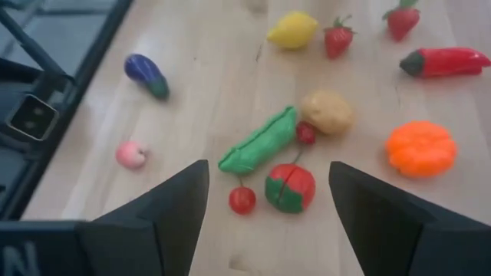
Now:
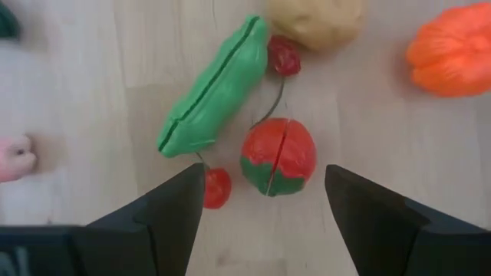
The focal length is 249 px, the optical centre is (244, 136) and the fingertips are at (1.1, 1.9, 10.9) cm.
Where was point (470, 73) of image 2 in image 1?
[418, 157]
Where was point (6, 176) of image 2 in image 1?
[128, 164]
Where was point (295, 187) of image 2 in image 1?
[298, 202]
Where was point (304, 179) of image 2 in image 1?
[305, 201]
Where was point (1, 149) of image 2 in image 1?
[135, 147]
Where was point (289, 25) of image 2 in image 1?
[309, 115]
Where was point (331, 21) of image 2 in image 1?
[333, 116]
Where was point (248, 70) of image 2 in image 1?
[281, 133]
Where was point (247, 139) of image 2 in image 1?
[272, 169]
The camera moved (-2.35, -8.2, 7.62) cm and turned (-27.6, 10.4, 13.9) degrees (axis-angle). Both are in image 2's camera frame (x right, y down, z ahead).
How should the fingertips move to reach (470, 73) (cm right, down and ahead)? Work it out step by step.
Match in image 1: (418, 157)
Lens distortion: small
Without the rotation = (418, 157) rotated by (27.6, -10.4, -13.9) degrees = (358, -3)
Parallax in x = 358 - 470 = -112 px
Pixels from centre = 358 - 244 = 114 px
Depth = (focal length · move right - pixels from centre · move ahead) / parallax = (249 · (-2.35) - 114 · 7.62) / (-112) = (-585.15 - 868.68) / (-112) = -1453.83 / (-112) = 13.0 cm
Right of the camera ≈ 12.0 cm
Down from the camera ≈ -3.3 cm
Offset = (right, down, depth) - fingertips = (12.0, -3.3, 13.0) - (1.1, 1.9, 10.9) = (10.9, -5.2, 2.1) cm
Between the fingers? no
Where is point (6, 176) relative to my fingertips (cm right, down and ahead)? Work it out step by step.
Match in image 1: (128, 164)
Lens distortion: small
Without the rotation = (128, 164) rotated by (27.6, -10.4, -13.9) degrees = (57, 76)
Parallax in y = 76 - 176 = -100 px
Pixels from centre = 76 - 136 = -60 px
Depth = (focal length · move down - pixels from centre · move ahead) / parallax = (249 · (-8.2) - (-60) · 7.62) / (-100) = (-2041.8 - (-457.2)) / (-100) = -1584.6 / (-100) = 15.8 cm
Right of the camera ≈ -15.3 cm
Down from the camera ≈ 2.6 cm
Offset = (right, down, depth) - fingertips = (-15.3, 2.6, 15.8) - (1.1, 1.9, 10.9) = (-16.4, 0.7, 4.9) cm
Between the fingers? no
